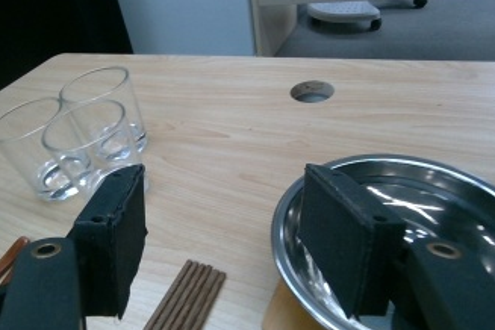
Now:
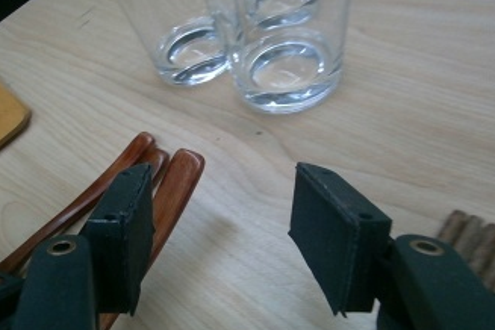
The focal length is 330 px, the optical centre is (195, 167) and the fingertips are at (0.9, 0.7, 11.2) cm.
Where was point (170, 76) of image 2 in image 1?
[46, 195]
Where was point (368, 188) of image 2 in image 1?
[153, 254]
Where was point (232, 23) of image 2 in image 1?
[80, 159]
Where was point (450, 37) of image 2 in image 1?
[205, 162]
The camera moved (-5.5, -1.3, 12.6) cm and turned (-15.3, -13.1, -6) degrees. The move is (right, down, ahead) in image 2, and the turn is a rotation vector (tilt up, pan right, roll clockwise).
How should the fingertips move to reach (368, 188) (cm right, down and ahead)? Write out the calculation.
Match in image 1: (153, 254)
Lens distortion: small
With the camera's turn undone = (153, 254) rotated by (15.3, 13.1, 6) degrees = (225, 163)
Parallax in x = 225 - 368 = -143 px
Pixels from centre = 225 - 195 = 30 px
Depth = (focal length * move right - pixels from centre * move ahead) / parallax = (330 * (-5.5) - 30 * 12.6) / (-143) = (-1815 - 378) / (-143) = -2193 / (-143) = 15.3 cm
Right of the camera = (x - centre x) * depth / focal length = (368 - 195) * 15.3 / 330 = 8.0 cm
Down from the camera = (y - centre y) * depth / focal length = (188 - 167) * 15.3 / 330 = 1.0 cm
Offset = (right, down, depth) - fingertips = (8.0, 1.0, 15.3) - (0.9, 0.7, 11.2) = (7.1, 0.3, 4.1) cm
Between the fingers? no
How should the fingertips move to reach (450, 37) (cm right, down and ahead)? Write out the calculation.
Match in image 1: (205, 162)
Lens distortion: small
With the camera's turn undone = (205, 162) rotated by (15.3, 13.1, 6) degrees = (290, 75)
Parallax in x = 290 - 450 = -160 px
Pixels from centre = 290 - 195 = 95 px
Depth = (focal length * move right - pixels from centre * move ahead) / parallax = (330 * (-5.5) - 95 * 12.6) / (-160) = (-1815 - 1197) / (-160) = -3012 / (-160) = 18.8 cm
Right of the camera: about 14.7 cm
Down from the camera: about -7.6 cm
Offset = (right, down, depth) - fingertips = (14.7, -7.6, 18.8) - (0.9, 0.7, 11.2) = (13.8, -8.3, 7.6) cm
Between the fingers? no
